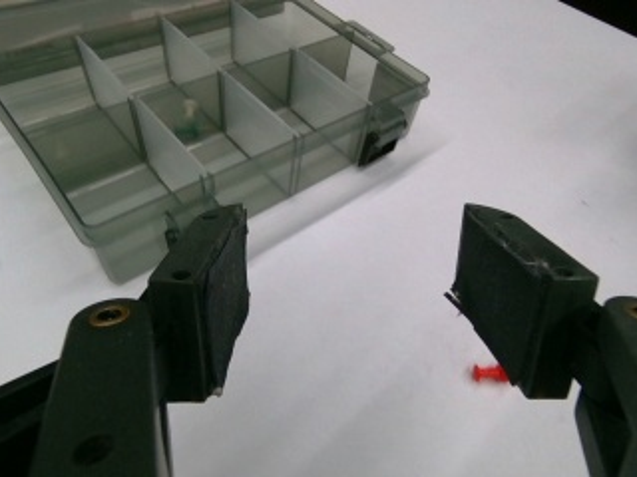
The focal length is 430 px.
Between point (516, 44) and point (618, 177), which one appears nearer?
point (618, 177)

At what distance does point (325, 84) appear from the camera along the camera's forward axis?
23.7 centimetres

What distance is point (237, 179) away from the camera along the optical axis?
0.187 m

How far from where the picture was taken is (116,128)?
0.206 metres

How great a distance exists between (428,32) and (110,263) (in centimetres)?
32.1

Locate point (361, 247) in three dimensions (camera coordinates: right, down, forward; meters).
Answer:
(0.022, 0.004, 0.217)

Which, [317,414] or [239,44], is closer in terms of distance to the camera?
[317,414]

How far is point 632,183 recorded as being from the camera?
27.9 centimetres

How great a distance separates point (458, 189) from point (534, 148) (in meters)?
0.079

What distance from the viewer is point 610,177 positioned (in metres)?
0.279

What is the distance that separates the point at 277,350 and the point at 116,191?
0.116 m

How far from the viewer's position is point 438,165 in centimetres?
26.3

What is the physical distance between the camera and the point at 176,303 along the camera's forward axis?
2.92 inches

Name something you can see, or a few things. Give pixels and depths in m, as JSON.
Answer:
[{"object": "small green pin", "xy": [186, 122], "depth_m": 0.232}, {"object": "red pin", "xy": [488, 374], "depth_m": 0.181}]

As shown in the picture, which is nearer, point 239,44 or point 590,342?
point 590,342

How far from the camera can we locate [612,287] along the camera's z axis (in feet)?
0.731

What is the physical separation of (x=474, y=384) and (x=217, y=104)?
191mm

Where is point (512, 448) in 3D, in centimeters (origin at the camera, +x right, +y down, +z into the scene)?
(7.6, 8.2, 16.6)
